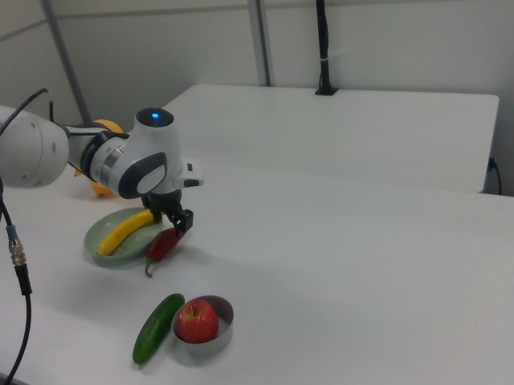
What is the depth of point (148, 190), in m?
0.922
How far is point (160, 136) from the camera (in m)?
0.904
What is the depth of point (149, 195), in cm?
105.1
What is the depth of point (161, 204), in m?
1.054
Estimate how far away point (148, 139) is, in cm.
89.5
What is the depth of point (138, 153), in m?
0.887
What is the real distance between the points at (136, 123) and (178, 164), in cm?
13.6
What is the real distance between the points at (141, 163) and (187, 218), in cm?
23.4
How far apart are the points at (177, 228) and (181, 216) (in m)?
0.057
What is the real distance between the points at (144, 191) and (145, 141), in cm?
9.4
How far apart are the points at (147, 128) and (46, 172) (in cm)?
24.6
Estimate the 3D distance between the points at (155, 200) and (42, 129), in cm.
40.4
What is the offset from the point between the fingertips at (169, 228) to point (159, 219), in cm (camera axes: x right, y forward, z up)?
-2.5, 0.7, 2.1
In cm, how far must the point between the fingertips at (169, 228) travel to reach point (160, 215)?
3.8
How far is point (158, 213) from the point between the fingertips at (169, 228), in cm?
4.3
